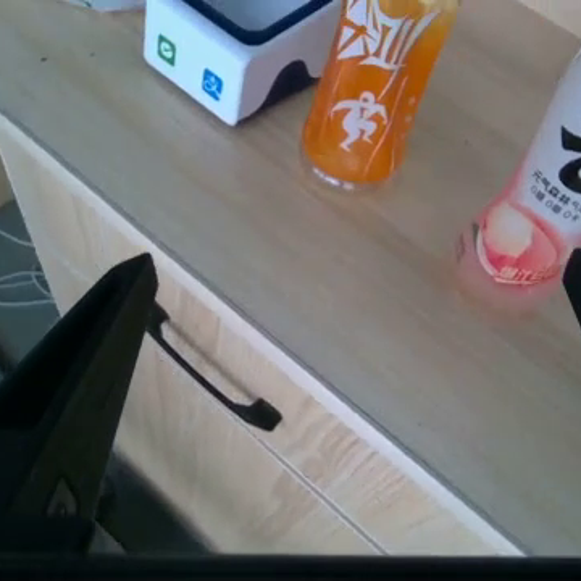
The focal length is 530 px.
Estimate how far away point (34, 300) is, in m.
1.37
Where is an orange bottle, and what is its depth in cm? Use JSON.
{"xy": [389, 34], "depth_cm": 26.3}
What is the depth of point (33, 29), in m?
0.40
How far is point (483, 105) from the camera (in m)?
0.46
